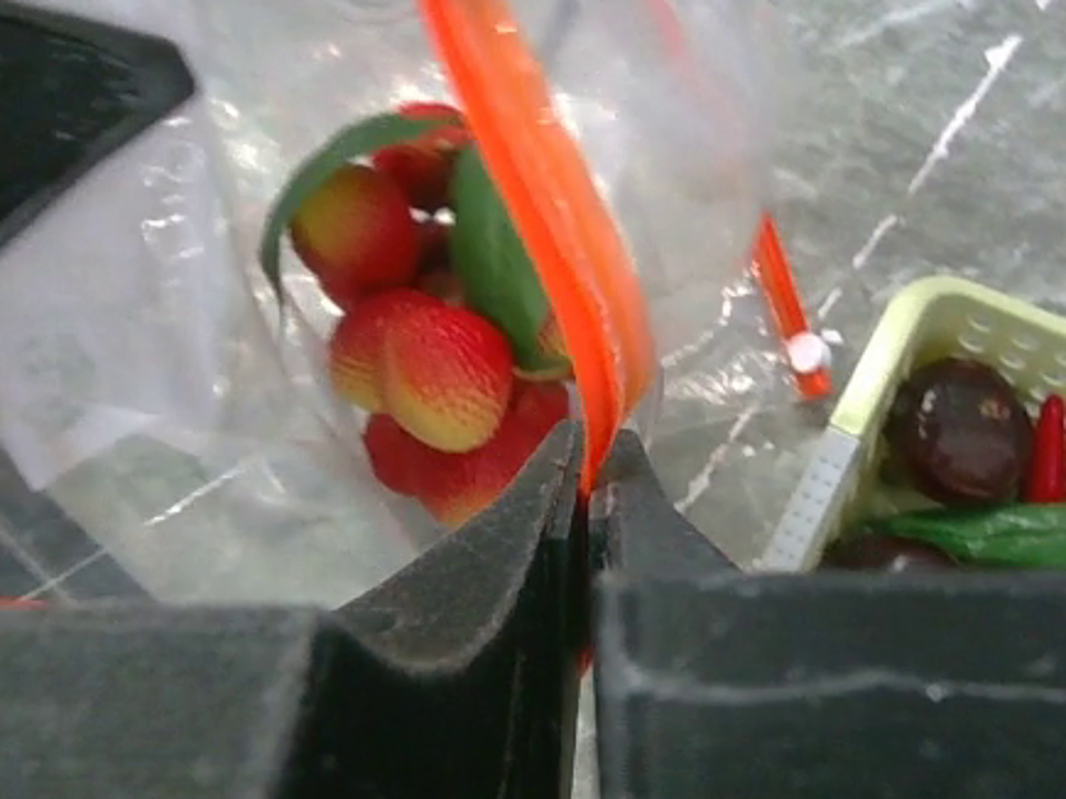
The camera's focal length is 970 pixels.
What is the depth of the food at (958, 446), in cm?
33.7
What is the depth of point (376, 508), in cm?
39.9
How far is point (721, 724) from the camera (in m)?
0.03
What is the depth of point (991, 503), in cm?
33.2
